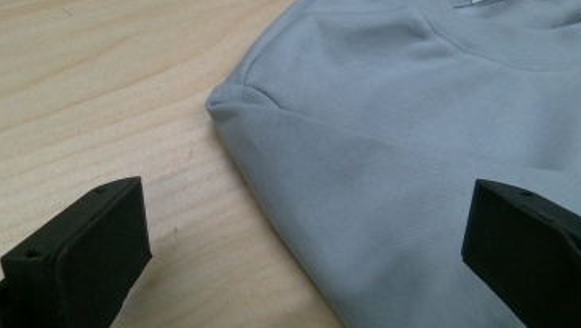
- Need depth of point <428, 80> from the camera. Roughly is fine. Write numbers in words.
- One hundred fifty-four millimetres.
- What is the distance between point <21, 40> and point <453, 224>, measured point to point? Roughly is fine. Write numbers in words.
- One hundred sixty-eight millimetres.
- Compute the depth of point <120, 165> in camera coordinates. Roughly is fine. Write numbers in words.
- One hundred fourteen millimetres.
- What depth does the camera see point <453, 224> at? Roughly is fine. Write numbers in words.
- One hundred seven millimetres.
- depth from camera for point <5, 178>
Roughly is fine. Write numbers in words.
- One hundred five millimetres.
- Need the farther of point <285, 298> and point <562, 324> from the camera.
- Point <285, 298>.
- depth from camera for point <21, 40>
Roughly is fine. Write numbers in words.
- One hundred twenty-nine millimetres.
